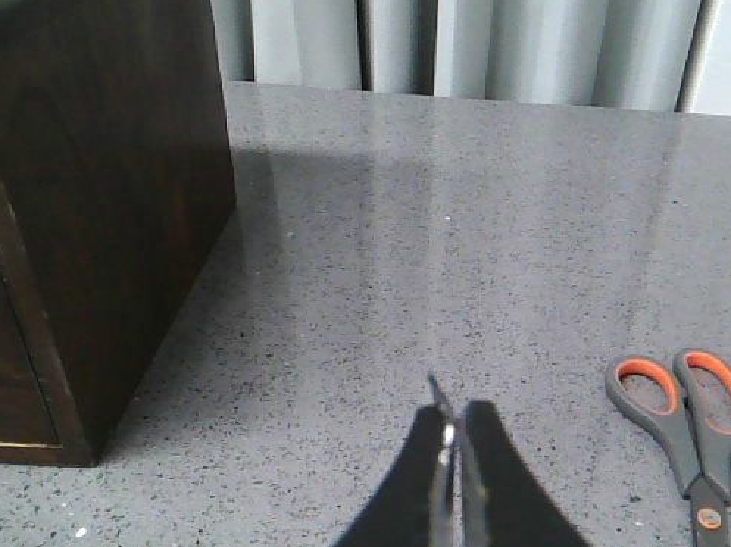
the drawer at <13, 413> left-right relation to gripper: left
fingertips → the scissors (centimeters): 28
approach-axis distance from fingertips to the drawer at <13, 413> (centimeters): 18
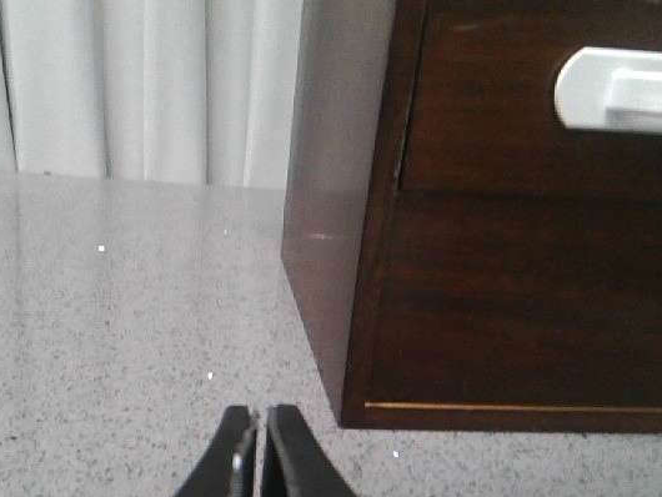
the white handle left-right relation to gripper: right
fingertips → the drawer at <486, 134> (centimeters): 19
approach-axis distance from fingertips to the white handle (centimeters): 15
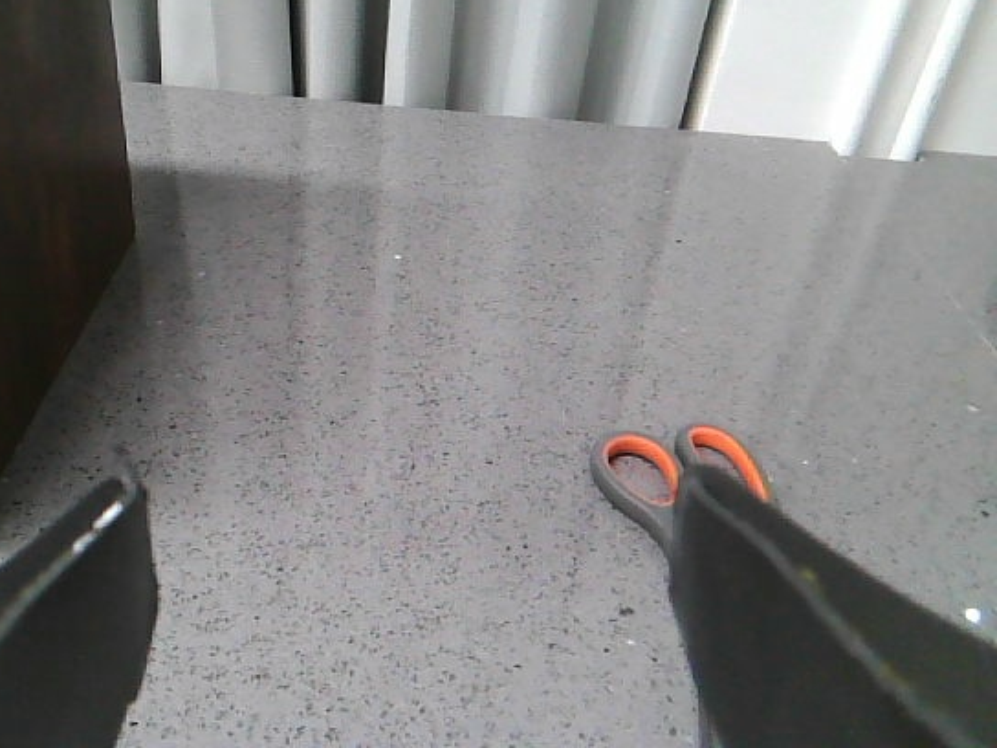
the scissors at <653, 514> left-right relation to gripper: right
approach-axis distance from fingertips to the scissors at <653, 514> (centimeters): 22
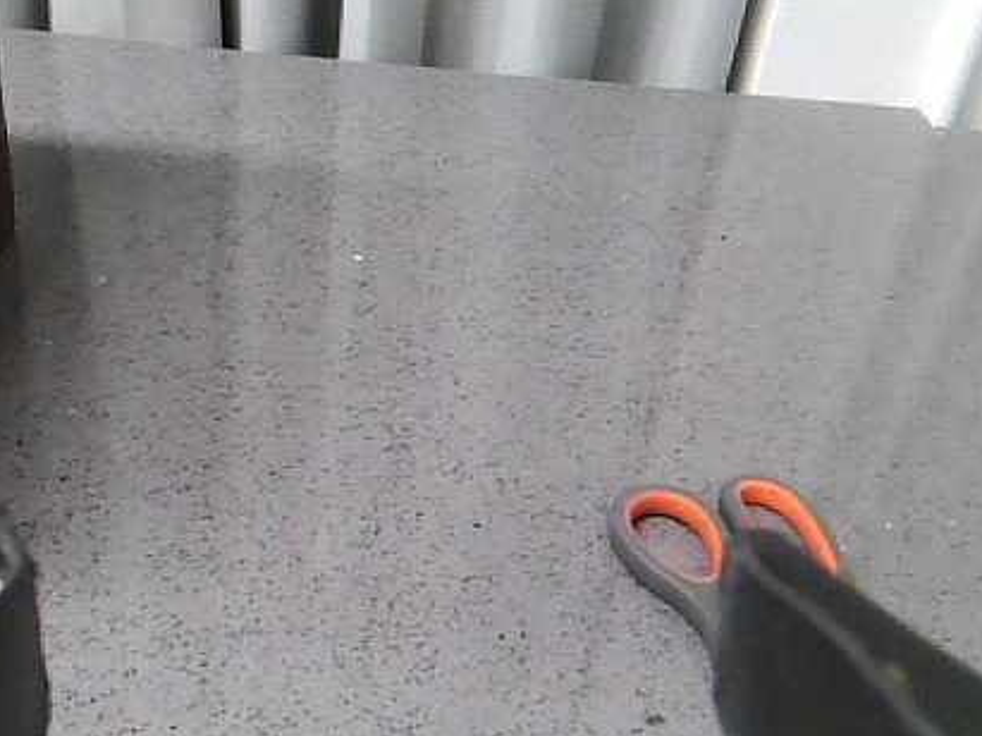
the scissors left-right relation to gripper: right
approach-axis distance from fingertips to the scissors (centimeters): 22
